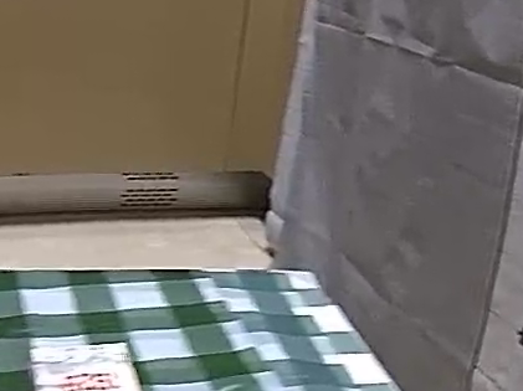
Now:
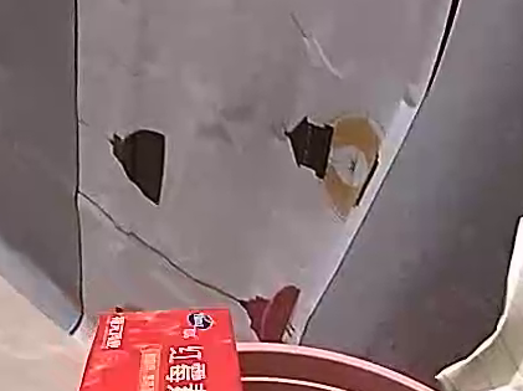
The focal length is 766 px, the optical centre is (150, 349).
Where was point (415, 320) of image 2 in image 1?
out of view
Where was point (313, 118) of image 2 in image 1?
out of view
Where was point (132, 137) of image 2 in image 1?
out of view
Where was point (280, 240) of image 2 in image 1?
out of view
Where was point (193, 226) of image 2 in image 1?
out of view
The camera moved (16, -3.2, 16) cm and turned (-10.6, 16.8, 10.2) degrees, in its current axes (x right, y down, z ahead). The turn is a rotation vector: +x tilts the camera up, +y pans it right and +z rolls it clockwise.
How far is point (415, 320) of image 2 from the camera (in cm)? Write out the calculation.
Same point in image 1: out of view, so can't triangulate
Depth by eye ≈ 33.3 cm
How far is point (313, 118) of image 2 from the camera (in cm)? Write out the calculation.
Same point in image 1: out of view, so can't triangulate
Depth by eye ≈ 42.7 cm
